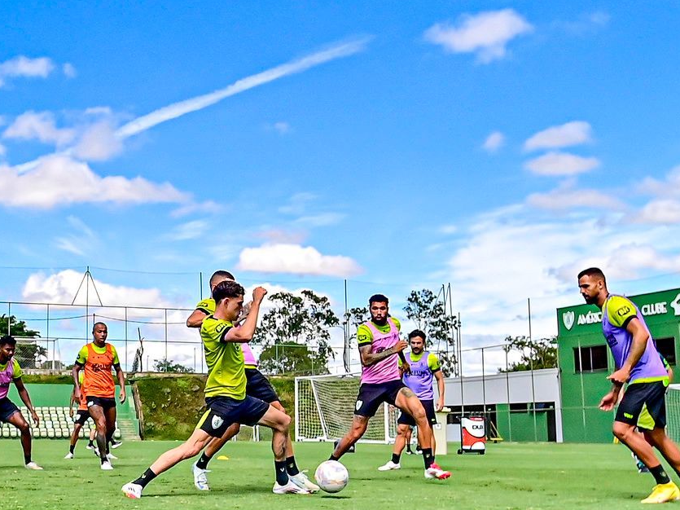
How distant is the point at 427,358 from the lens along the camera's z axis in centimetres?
1488

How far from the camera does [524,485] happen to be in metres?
10.9

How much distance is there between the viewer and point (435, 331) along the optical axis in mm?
50110

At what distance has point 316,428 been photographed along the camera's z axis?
35.9 metres

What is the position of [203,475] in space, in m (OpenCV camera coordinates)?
(-1.35, 2.20, 9.67)

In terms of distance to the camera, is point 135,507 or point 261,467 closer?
point 135,507

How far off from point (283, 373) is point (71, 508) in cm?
4002

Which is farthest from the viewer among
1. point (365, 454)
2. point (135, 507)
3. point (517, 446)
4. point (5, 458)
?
point (517, 446)

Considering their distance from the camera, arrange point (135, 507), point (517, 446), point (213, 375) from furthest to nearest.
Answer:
point (517, 446)
point (213, 375)
point (135, 507)

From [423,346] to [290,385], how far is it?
31955 millimetres

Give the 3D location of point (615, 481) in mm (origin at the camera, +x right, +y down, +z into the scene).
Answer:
(3526, 2904, 11862)

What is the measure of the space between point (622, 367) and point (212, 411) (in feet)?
12.7

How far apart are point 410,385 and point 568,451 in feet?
40.0

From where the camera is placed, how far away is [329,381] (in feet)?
114

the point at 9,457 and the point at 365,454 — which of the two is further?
the point at 365,454

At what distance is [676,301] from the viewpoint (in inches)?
1737

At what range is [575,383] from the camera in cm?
4841

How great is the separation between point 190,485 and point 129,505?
239cm

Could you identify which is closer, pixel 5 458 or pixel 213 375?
pixel 213 375

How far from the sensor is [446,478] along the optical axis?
39.7 feet

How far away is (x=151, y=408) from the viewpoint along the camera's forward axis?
43.0m

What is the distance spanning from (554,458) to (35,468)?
1146 cm

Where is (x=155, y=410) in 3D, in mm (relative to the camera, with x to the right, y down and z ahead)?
(-7998, 6851, 43027)
